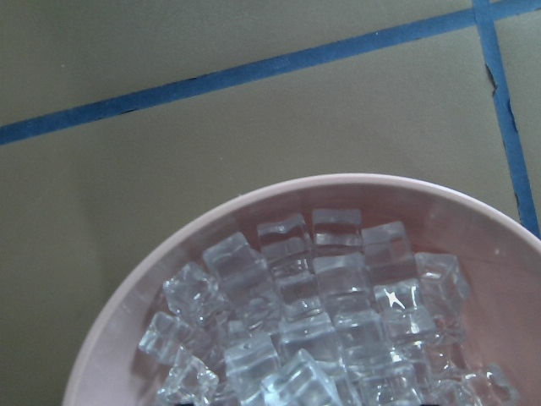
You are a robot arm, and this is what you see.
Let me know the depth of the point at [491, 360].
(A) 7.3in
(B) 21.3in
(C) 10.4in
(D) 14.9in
A
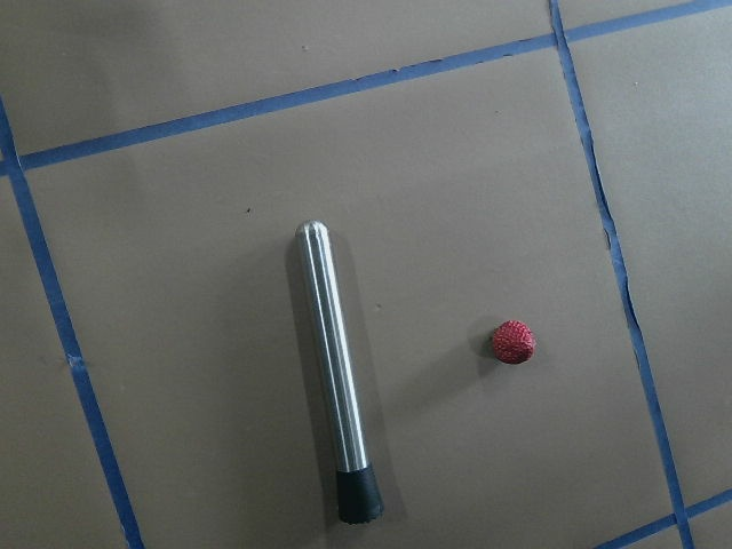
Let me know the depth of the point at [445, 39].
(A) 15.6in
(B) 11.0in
A
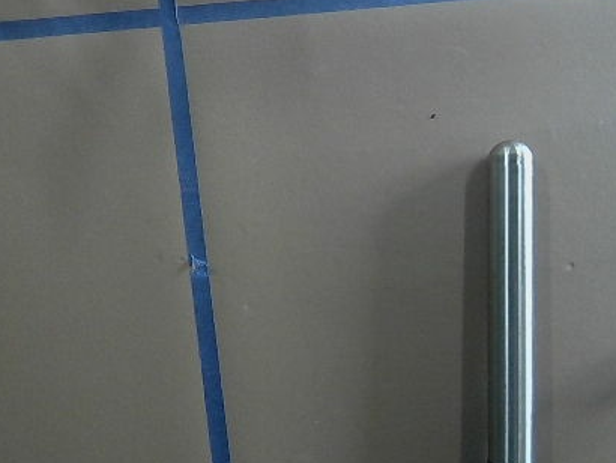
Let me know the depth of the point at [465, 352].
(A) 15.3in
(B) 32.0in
A
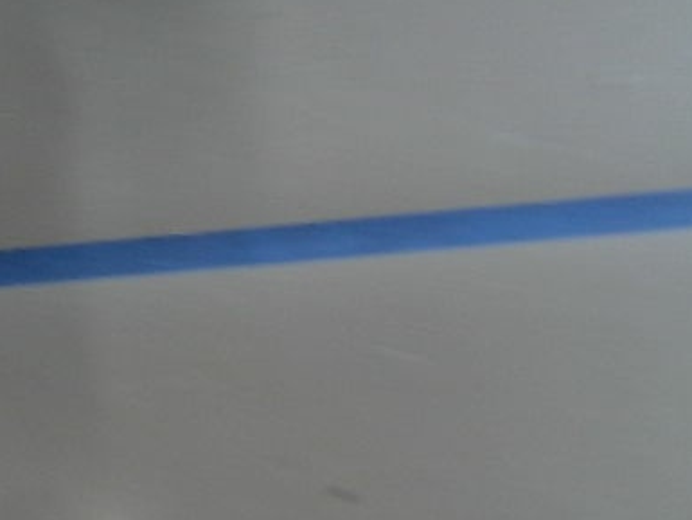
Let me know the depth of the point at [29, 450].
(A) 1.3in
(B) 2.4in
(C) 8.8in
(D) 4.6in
C
